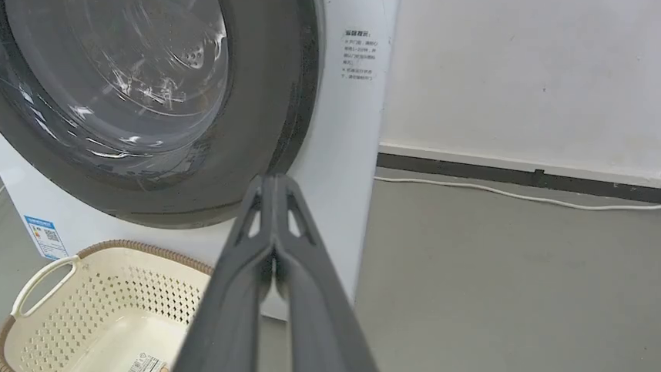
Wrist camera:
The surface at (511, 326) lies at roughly 69.7 cm from the camera.
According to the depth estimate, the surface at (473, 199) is 97.0 cm from the camera.
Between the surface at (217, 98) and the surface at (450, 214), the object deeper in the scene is the surface at (450, 214).
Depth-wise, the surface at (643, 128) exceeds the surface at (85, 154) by 44.8 cm.
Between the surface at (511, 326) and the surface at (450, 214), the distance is 28.5 cm.
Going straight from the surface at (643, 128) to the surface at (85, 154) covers 109.4 cm.
